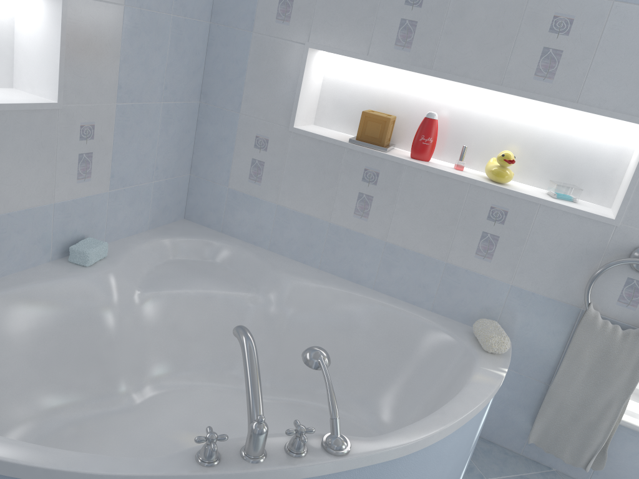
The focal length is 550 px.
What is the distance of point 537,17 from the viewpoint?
6.02 ft

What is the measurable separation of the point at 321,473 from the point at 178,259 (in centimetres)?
132

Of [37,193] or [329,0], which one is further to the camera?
[329,0]

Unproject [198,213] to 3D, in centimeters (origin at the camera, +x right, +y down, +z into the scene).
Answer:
(-57, -12, 258)

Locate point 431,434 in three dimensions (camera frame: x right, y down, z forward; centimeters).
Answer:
(30, 53, 149)

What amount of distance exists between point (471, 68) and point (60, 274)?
1.59 m

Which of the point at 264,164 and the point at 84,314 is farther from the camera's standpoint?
the point at 264,164

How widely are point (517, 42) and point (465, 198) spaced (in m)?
0.56

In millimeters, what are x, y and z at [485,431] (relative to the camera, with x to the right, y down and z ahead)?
(677, 781, 2251)

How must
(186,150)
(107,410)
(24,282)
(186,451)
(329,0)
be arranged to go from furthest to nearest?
1. (186,150)
2. (329,0)
3. (107,410)
4. (24,282)
5. (186,451)

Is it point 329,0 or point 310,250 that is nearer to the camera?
point 329,0

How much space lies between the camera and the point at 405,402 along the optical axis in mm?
2111

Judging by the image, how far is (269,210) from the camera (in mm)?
2421

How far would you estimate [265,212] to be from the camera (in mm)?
2433

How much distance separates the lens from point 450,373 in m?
2.03

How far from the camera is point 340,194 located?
2268 millimetres

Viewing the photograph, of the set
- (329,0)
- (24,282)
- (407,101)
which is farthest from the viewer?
(407,101)

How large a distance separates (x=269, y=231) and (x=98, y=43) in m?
1.01

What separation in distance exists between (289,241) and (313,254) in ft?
0.41

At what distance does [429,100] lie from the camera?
222cm

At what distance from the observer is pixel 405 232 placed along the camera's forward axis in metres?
2.19

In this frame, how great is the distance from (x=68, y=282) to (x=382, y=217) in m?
1.18

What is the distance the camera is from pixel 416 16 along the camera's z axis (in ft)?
6.52
